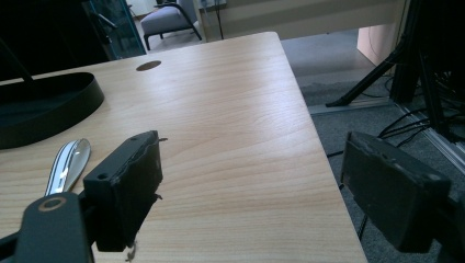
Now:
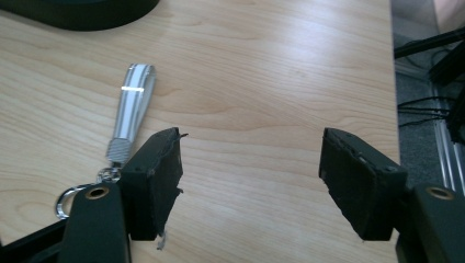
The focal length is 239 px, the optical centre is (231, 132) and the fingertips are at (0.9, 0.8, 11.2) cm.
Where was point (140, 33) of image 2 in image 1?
[83, 127]
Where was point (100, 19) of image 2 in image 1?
[47, 128]
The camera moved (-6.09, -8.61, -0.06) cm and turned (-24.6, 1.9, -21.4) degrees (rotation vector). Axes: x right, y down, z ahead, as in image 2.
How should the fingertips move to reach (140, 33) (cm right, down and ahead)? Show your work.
In image 1: (83, 127)
Lens distortion: small
With the camera's turn undone = (83, 127) rotated by (24.6, -1.9, 21.4) degrees = (81, -53)
Disparity in y = -53 - 33 = -86 px
Pixels from centre = -53 - 132 = -185 px
Depth = (focal length * move down - pixels from centre * move ahead) / disparity = (239 * (-8.61) - (-185) * (-0.06)) / (-86) = (-2057.79 - 11.1) / (-86) = -2068.89 / (-86) = 24.1 cm
Right of the camera = (x - centre x) * depth / focal length = (140 - 231) * 24.1 / 239 = -9.2 cm
Down from the camera = (y - centre y) * depth / focal length = (33 - 132) * 24.1 / 239 = -10.0 cm
From the fingertips = (right, down, depth) - fingertips = (-9.2, -10.0, 24.1) - (0.9, 0.8, 11.2) = (-10.1, -10.8, 12.9) cm
If I closed now, would that point be between the fingertips? no
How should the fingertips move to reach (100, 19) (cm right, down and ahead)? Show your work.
In image 1: (47, 128)
Lens distortion: small
With the camera's turn undone = (47, 128) rotated by (24.6, -1.9, 21.4) degrees = (37, -70)
Disparity in y = -70 - 19 = -89 px
Pixels from centre = -70 - 132 = -202 px
Depth = (focal length * move down - pixels from centre * move ahead) / disparity = (239 * (-8.61) - (-202) * (-0.06)) / (-89) = (-2057.79 - 12.12) / (-89) = -2069.91 / (-89) = 23.3 cm
Right of the camera ≈ -12.9 cm
Down from the camera ≈ -11.2 cm
From the fingertips = (right, down, depth) - fingertips = (-12.9, -11.2, 23.3) - (0.9, 0.8, 11.2) = (-13.8, -12.0, 12.1) cm
If I closed now, would that point be between the fingertips? no
